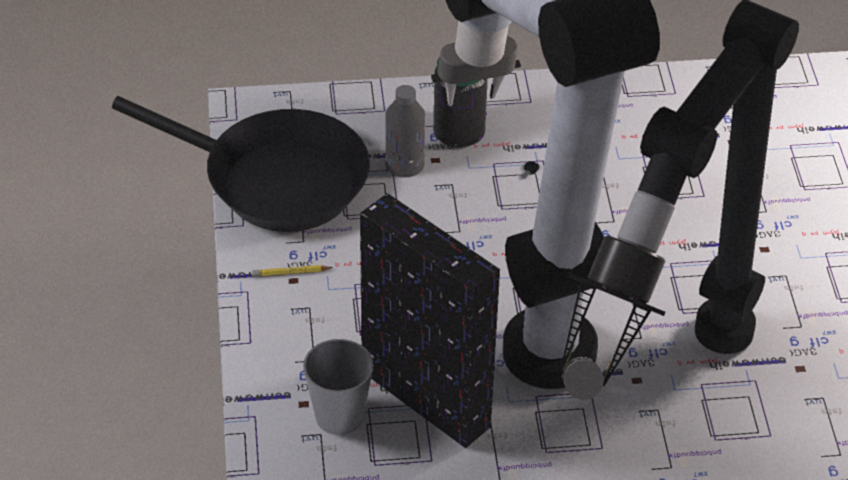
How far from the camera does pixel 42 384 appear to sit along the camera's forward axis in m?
3.90

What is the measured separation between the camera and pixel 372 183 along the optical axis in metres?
3.12

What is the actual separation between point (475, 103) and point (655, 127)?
0.70 m

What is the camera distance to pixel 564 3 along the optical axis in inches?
93.56

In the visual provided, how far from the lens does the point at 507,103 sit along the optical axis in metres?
3.25

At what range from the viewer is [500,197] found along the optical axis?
3103 mm

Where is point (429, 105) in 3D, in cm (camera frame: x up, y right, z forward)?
(20.8, 0.9, 324.1)

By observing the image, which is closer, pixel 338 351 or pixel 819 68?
pixel 338 351

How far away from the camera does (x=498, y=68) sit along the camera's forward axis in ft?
9.28

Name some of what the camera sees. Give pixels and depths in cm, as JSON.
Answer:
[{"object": "cup", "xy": [338, 384], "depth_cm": 281.2}, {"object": "box", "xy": [428, 318], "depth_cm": 266.1}]

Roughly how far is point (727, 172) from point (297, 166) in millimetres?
746

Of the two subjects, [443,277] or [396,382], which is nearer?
[443,277]

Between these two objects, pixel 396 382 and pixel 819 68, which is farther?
pixel 819 68

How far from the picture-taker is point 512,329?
113.21 inches

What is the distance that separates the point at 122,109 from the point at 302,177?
0.944 feet

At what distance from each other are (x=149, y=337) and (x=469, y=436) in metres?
1.36

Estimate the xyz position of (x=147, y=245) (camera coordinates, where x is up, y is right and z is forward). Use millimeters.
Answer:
(-11, -548, 4155)

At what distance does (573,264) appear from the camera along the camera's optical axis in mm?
2704
